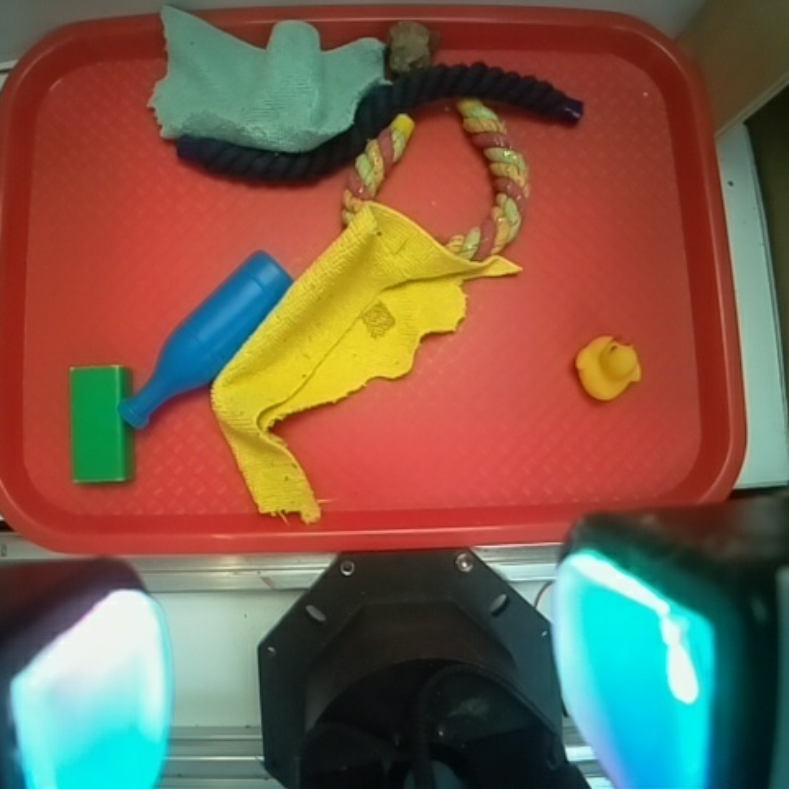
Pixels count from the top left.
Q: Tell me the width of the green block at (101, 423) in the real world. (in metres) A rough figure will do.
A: About 0.03 metres.
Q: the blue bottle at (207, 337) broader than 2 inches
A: No.
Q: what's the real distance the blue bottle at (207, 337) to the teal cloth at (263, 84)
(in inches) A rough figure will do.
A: About 6 inches.
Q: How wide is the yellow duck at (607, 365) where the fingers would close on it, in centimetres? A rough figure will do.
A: About 3 centimetres.
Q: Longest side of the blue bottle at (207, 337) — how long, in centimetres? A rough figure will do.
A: About 11 centimetres.
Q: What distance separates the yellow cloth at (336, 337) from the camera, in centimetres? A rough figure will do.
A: About 28 centimetres.
